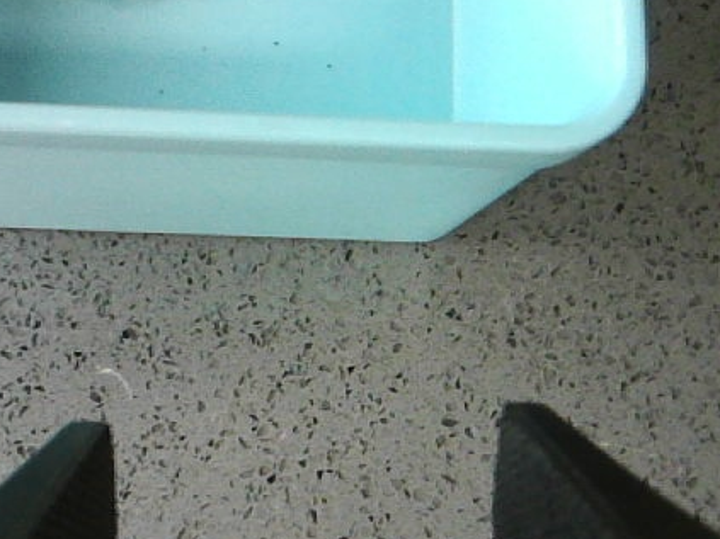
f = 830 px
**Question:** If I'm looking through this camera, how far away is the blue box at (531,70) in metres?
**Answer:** About 0.168 m

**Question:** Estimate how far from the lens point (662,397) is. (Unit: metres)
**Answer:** About 0.218 m

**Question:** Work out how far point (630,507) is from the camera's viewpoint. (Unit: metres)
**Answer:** About 0.088 m

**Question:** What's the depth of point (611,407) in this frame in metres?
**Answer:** About 0.217 m

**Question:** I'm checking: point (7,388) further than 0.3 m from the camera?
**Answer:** No

